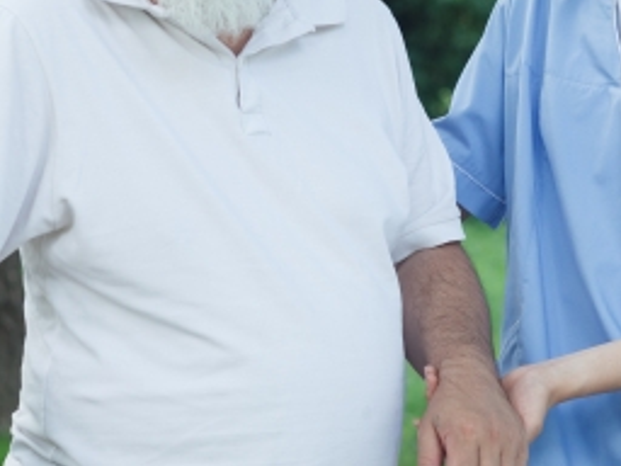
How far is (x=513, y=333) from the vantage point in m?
2.76

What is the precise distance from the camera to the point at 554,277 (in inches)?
106

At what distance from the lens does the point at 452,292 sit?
262 cm

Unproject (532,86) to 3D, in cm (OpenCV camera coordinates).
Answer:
(34, -22, 277)

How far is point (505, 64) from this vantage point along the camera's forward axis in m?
2.84

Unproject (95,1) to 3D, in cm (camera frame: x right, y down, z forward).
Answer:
(-28, -31, 243)

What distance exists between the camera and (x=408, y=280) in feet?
8.70

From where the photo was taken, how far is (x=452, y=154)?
112 inches

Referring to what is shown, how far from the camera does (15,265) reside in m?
6.12

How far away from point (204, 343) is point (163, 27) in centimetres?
43

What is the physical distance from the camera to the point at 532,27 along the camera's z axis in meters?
2.81

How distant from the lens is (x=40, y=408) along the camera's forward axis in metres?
2.35

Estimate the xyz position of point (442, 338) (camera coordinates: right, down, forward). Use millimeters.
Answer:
(185, 147, 2575)

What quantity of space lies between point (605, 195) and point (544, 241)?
0.45 ft
